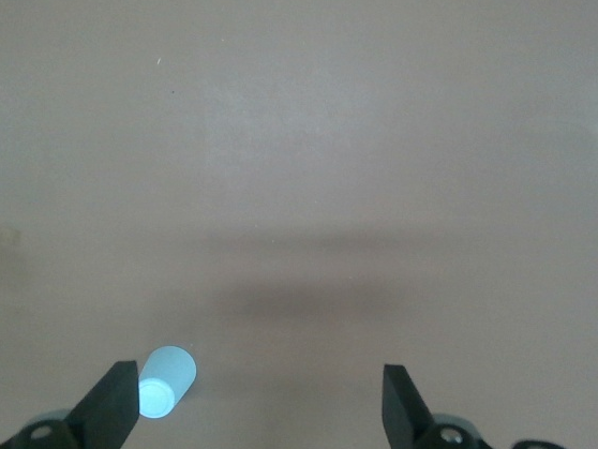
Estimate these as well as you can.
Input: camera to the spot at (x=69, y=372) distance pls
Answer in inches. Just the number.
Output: 24.2
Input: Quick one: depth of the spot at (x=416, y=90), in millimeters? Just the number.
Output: 567
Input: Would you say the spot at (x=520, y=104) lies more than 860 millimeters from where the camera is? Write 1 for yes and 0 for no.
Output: 0
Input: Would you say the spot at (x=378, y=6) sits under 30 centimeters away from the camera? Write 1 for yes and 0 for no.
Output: 0
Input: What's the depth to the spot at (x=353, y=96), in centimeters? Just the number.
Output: 56.7
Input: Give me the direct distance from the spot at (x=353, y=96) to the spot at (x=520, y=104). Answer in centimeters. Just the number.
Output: 23.2
